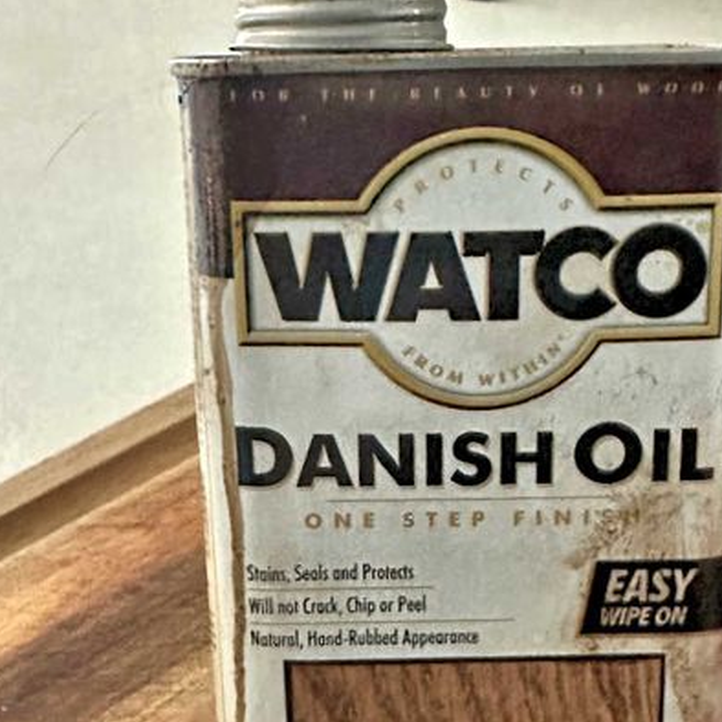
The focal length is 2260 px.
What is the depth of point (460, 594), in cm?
39.7
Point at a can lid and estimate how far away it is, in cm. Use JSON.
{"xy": [339, 6], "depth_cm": 37.9}
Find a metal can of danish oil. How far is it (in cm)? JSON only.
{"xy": [468, 440], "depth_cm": 38.8}
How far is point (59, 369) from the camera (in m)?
0.647
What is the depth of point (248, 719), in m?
0.403
